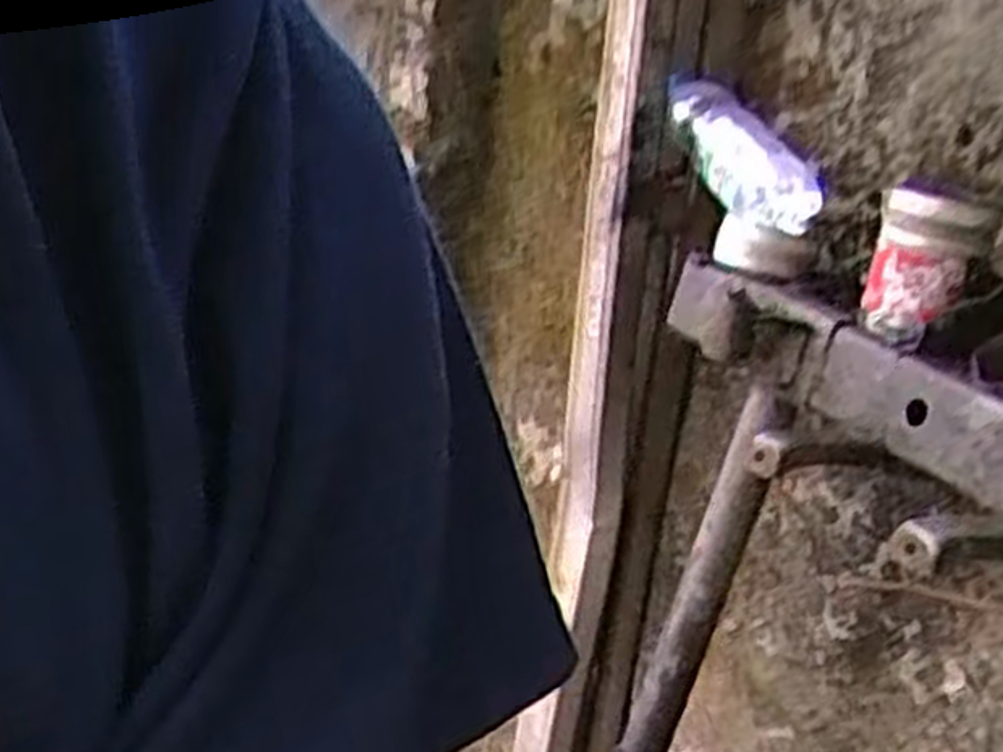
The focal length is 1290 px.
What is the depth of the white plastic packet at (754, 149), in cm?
111.6
